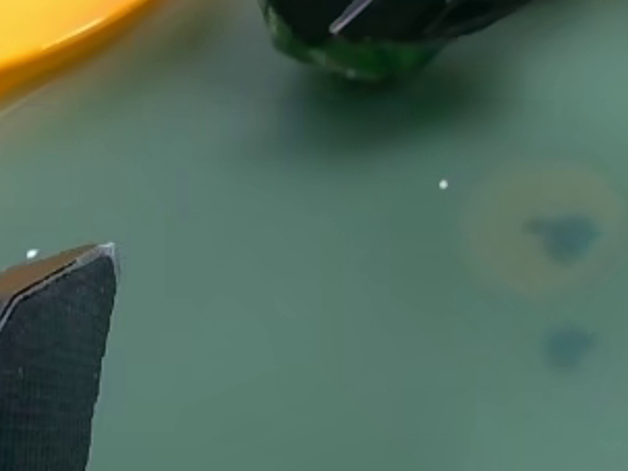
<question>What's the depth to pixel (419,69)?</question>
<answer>The depth is 0.229 m.</answer>
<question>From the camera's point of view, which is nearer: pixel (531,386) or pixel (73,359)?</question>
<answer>Pixel (73,359) is closest.</answer>
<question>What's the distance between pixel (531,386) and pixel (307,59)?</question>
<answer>About 0.102 m.</answer>
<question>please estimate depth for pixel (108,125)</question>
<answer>I'd estimate 0.228 m.</answer>
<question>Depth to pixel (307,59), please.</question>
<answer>0.216 m from the camera.</answer>
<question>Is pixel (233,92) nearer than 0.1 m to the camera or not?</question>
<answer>nope</answer>
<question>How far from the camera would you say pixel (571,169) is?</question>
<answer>Pixel (571,169) sits about 0.205 m away.</answer>
